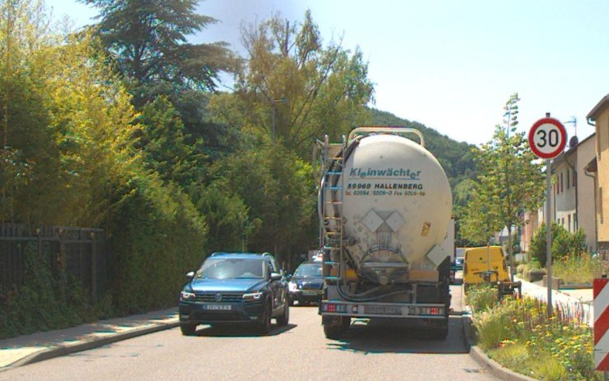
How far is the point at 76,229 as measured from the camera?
28.4 m

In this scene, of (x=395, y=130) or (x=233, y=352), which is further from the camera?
(x=395, y=130)

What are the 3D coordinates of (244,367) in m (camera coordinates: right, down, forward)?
(-0.87, 2.46, 16.85)

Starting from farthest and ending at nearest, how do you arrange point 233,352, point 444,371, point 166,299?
point 166,299 → point 233,352 → point 444,371

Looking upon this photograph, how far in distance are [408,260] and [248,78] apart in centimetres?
5051

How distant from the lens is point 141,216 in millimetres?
29183

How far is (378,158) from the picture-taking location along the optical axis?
20795mm

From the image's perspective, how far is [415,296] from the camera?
68.0 feet

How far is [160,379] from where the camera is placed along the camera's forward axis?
15533mm

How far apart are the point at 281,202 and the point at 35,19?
25766mm

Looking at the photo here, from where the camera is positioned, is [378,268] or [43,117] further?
[43,117]

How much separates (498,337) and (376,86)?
52555mm

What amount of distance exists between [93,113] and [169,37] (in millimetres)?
31864

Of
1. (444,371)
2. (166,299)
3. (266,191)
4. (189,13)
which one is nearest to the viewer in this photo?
(444,371)

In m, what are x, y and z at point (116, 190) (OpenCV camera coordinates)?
(-4.50, 0.02, 28.55)

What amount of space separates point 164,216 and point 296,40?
118 ft

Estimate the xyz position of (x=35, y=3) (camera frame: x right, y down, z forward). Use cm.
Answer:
(-495, -330, 2235)

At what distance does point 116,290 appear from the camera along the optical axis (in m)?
28.6

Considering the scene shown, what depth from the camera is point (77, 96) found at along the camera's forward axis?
90.9 feet

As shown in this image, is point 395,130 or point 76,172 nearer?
point 395,130

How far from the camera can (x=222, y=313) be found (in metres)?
24.3

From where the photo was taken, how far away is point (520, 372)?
14490mm

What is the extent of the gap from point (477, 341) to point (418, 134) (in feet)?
12.6
